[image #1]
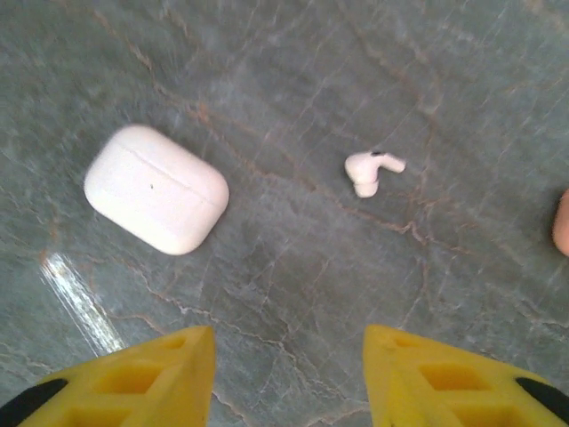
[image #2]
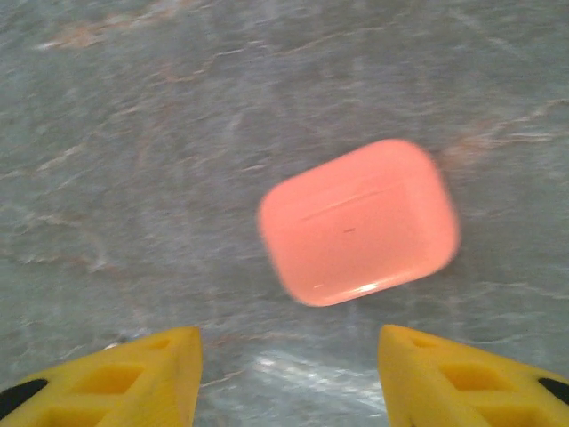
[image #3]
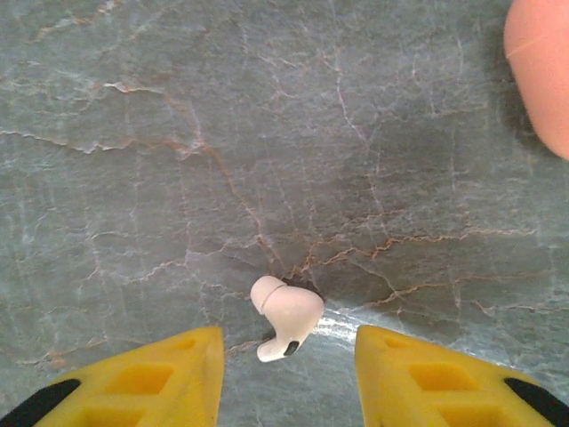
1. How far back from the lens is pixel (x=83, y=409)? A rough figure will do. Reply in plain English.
Measured from the camera, pixel (x=83, y=409) is 6 cm away.
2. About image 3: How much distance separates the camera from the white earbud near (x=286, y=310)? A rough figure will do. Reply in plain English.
Along the camera's viewing axis, the white earbud near (x=286, y=310) is 11 cm out.
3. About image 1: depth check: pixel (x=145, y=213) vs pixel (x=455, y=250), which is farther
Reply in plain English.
Of pixel (x=145, y=213) and pixel (x=455, y=250), the more remote from the camera is pixel (x=455, y=250).
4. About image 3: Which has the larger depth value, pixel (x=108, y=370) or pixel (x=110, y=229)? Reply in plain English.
Seen from the camera, of pixel (x=108, y=370) and pixel (x=110, y=229) the further one is pixel (x=110, y=229).
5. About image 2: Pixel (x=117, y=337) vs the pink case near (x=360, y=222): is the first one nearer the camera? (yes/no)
No
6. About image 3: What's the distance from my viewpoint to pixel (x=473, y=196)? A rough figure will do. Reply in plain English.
The depth of pixel (x=473, y=196) is 9 cm.
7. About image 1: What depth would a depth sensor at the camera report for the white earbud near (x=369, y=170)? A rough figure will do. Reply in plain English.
The camera is separated from the white earbud near (x=369, y=170) by 17 cm.
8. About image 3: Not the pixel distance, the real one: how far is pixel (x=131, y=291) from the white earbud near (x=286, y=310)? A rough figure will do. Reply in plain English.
The estimated distance from the white earbud near (x=286, y=310) to pixel (x=131, y=291) is 7 cm.
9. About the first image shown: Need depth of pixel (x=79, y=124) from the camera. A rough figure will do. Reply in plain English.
The scene depth at pixel (x=79, y=124) is 17 cm.
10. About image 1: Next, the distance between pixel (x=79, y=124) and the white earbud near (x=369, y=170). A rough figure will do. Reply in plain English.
In the real scene, pixel (x=79, y=124) and the white earbud near (x=369, y=170) are separated by 14 cm, point to point.
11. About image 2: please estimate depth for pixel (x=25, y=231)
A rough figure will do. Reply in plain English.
The distance from the camera to pixel (x=25, y=231) is 17 cm.
